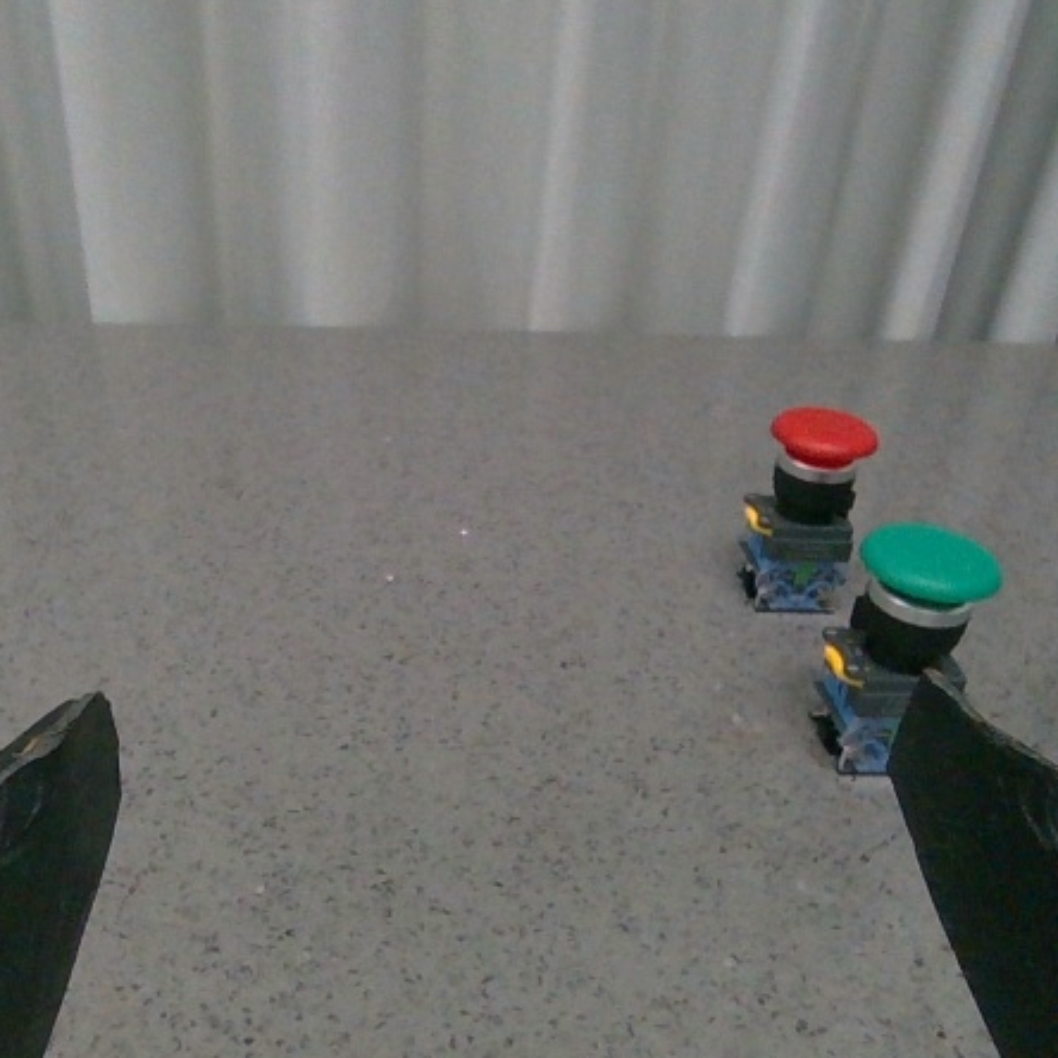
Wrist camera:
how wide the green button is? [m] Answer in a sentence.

The green button is approximately 0.036 m in width.

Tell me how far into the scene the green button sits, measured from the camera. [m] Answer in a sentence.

The estimated depth of the green button from the camera is 0.277 m.

